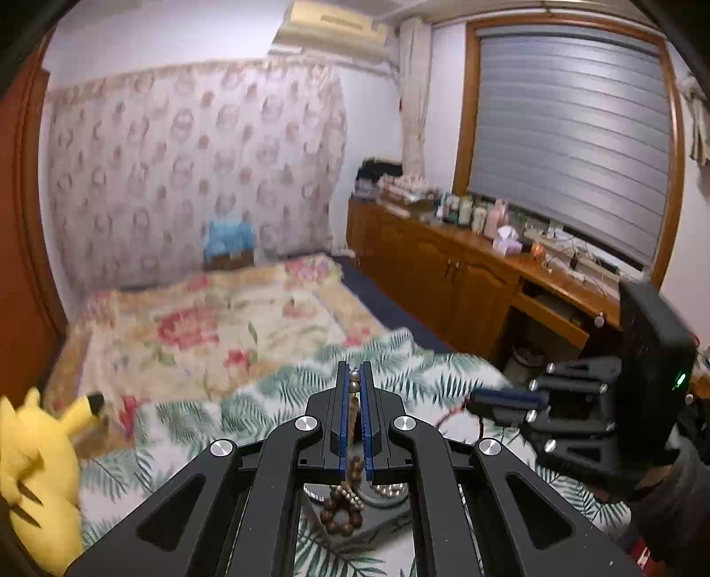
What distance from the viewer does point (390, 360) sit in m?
0.645

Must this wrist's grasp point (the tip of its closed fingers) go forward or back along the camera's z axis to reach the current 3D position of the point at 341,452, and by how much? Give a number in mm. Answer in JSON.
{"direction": "back", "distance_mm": 59}

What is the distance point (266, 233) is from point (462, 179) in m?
1.483

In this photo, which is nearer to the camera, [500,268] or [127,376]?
[127,376]

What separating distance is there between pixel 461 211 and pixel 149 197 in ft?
6.867

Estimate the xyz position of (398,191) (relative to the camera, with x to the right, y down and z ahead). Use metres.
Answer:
(0.282, -0.709, 1.642)

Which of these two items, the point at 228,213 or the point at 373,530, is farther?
the point at 228,213

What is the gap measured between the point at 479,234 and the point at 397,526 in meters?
1.631

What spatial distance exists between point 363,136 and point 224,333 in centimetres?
185.6

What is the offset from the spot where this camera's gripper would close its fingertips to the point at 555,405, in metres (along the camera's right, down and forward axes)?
(0.154, 0.044, 0.026)

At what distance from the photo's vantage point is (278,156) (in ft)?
5.566

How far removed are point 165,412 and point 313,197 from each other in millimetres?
1810

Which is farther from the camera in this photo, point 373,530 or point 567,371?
point 373,530

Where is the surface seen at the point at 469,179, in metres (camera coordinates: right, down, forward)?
(0.820, -0.872, 1.688)

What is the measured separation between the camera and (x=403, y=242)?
1732 millimetres

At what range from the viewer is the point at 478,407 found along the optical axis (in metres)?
0.168

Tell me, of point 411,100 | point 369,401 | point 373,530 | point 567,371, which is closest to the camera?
point 369,401

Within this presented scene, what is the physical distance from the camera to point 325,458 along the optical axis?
0.068m

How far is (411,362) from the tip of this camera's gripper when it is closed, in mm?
500

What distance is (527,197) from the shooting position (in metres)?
1.355

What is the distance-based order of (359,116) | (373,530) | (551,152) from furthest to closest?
(359,116) > (551,152) > (373,530)

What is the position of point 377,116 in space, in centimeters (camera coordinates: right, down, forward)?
(18.7, -153.7, 187.3)

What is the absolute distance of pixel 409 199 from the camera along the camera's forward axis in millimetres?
1588

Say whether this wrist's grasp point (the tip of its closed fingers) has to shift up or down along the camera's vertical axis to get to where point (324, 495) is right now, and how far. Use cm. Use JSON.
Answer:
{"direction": "down", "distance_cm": 16.0}

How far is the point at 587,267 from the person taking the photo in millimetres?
1045

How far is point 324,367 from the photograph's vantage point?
77.8 centimetres

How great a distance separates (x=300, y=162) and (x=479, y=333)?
1.653m
